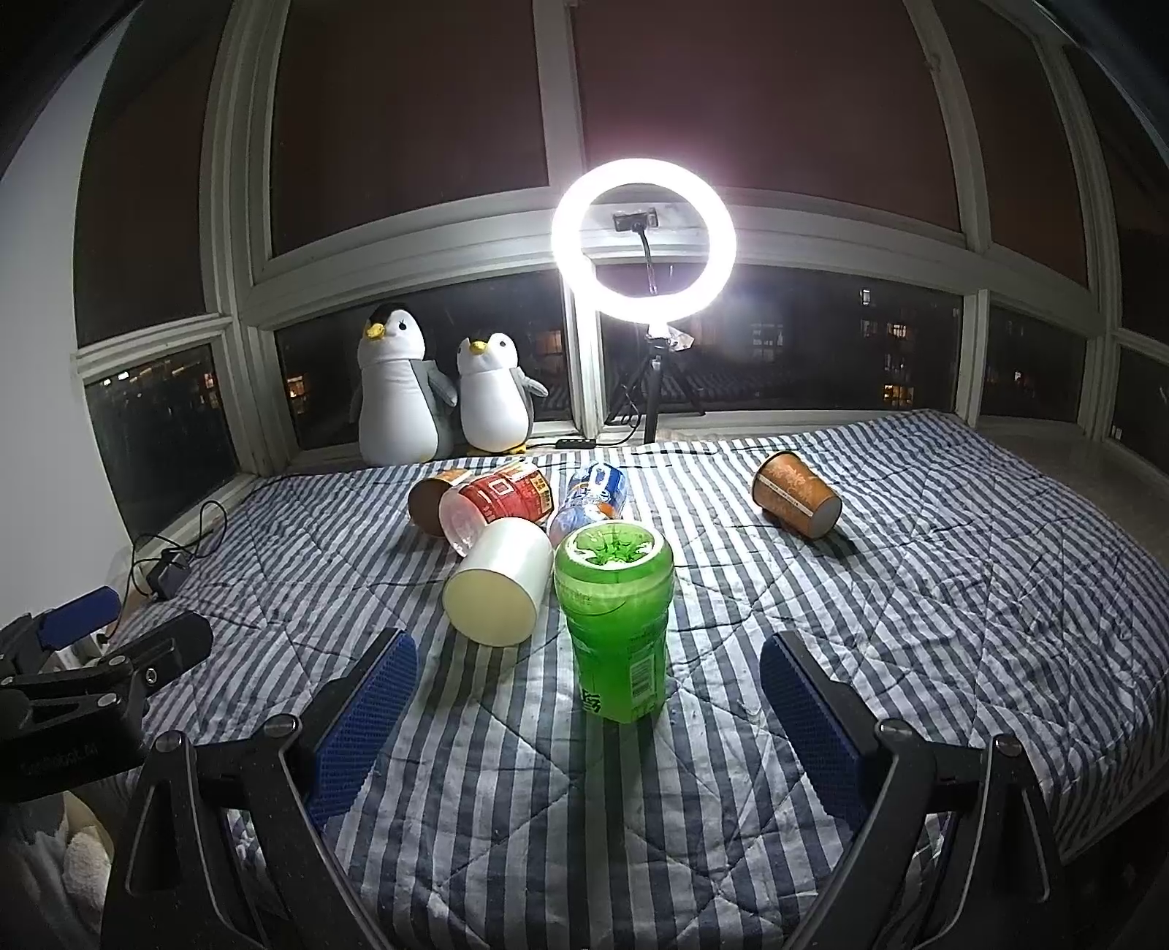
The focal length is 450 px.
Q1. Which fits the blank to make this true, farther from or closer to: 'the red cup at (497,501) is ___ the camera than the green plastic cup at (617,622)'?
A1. farther from

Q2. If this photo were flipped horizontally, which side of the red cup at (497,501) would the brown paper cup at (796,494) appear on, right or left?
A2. left

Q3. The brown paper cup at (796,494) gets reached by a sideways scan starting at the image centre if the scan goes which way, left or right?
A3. right

